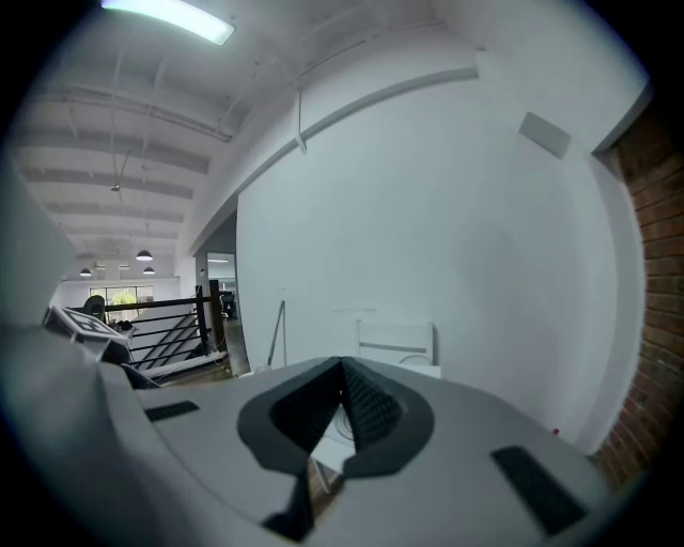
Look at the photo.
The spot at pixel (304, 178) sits 37 in from the camera.
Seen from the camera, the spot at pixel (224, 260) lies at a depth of 171 in.
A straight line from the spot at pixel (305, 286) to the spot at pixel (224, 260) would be 193 in long.
